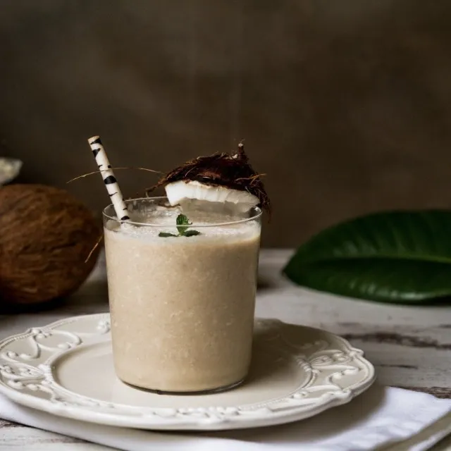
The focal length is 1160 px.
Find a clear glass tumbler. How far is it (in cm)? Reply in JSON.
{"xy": [181, 296], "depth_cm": 61.1}
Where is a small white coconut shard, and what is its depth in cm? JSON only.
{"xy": [208, 194], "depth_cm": 62.0}
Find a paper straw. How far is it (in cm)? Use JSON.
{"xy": [108, 178], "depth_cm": 64.2}
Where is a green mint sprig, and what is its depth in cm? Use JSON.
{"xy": [181, 228], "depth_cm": 60.5}
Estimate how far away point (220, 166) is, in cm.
62.0
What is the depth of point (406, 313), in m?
0.836
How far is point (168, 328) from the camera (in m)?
0.615
